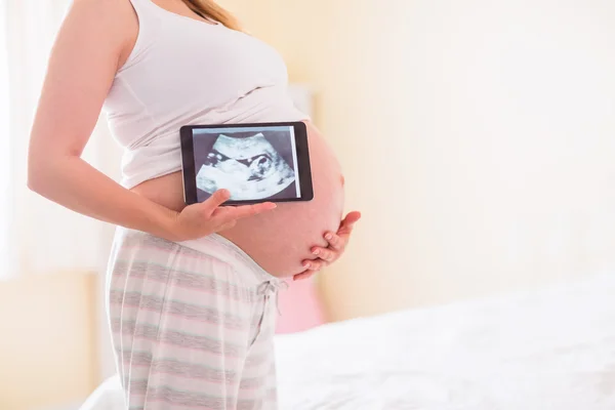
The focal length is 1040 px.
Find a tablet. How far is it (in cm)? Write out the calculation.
Pixel: (246, 162)
Edge pixels: (181, 160), (309, 164)
Size in pixels = √((309 - 181)² + (164 - 160)²) = 128 px
Physical size ≈ 19.5 cm
Distance = focal length · physical size / size in pixels = 1040 · 19.5 / 128 = 158.4 cm
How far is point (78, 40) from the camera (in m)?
1.498
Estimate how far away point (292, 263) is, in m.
1.713
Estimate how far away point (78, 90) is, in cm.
149.5
